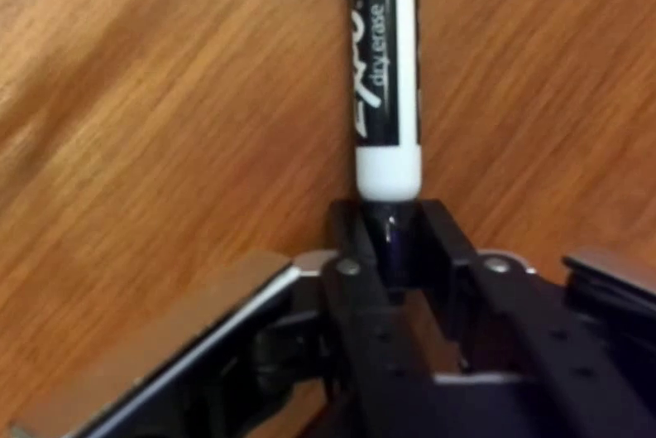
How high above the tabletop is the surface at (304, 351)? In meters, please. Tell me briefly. It's 0.050 meters up.
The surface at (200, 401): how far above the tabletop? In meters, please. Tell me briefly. Its height is 0.067 meters.
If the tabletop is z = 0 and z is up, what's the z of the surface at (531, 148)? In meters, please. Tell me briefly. Its height is 0.000 meters.
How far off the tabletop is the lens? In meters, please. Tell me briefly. The camera is at 0.166 meters.
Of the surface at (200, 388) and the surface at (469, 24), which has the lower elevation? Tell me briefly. It's the surface at (469, 24).
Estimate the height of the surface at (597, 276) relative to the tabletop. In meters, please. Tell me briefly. Its height is 0.054 meters.
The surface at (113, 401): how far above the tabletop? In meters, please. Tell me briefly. Its height is 0.080 meters.
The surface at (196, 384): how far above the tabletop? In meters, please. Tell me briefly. It's 0.069 meters up.
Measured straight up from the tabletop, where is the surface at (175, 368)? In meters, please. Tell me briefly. Its height is 0.073 meters.
